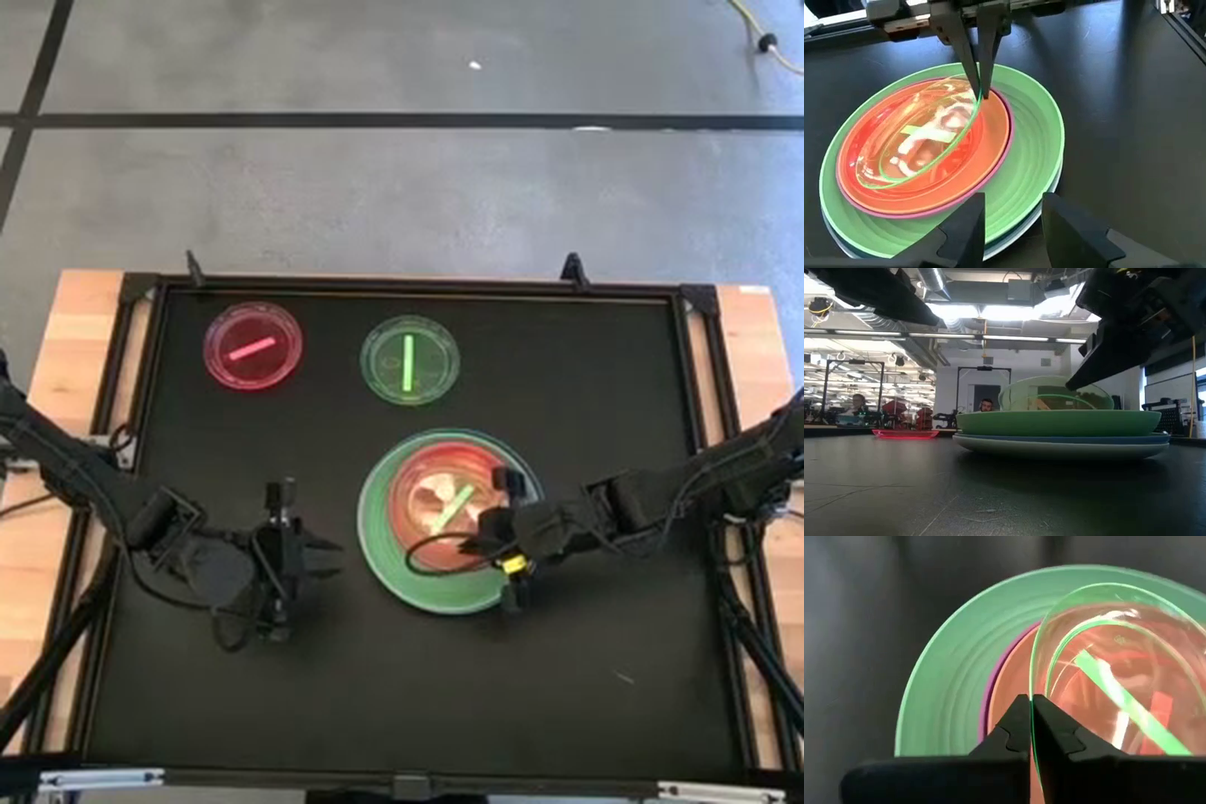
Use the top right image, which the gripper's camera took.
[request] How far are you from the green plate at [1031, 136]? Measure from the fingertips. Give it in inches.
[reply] That's about 7.3in.
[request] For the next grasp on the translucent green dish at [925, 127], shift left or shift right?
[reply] I'd say left.
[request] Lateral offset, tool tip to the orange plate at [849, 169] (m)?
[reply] Should be 0.154m to the left.
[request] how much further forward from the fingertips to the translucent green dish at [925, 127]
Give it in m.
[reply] About 0.208m, forward only.
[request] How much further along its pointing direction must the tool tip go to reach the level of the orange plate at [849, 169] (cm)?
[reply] 16.6cm along the approach axis.
